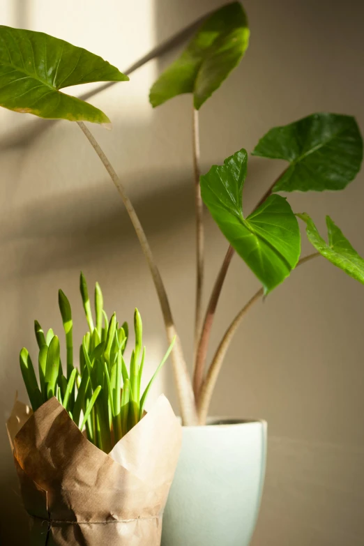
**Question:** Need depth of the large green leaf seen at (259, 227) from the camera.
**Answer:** Close to 79.3 cm.

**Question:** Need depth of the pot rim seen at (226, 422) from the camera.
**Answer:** Close to 100.0 cm.

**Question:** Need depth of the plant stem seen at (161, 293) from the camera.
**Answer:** Close to 95.5 cm.

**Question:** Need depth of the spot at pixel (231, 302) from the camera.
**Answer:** Close to 111.3 cm.

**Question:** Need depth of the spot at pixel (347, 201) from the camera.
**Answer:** Close to 111.2 cm.

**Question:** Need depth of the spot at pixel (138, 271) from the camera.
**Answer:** Close to 111.0 cm.

